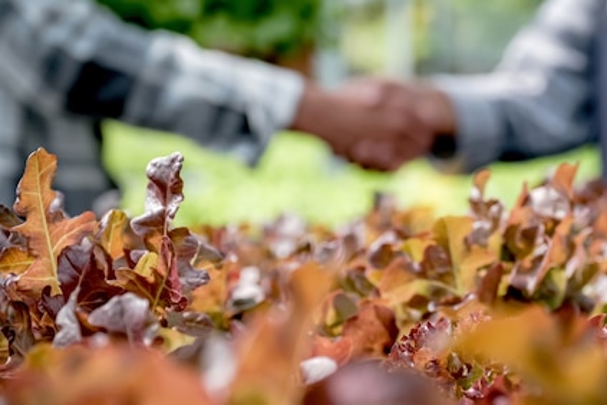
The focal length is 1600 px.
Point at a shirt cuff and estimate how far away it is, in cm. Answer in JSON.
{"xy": [267, 108], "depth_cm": 196.5}
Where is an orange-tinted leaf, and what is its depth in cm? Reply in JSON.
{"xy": [45, 224], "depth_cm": 105.1}
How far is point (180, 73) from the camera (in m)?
1.919
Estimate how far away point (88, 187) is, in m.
2.105
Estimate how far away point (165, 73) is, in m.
1.913
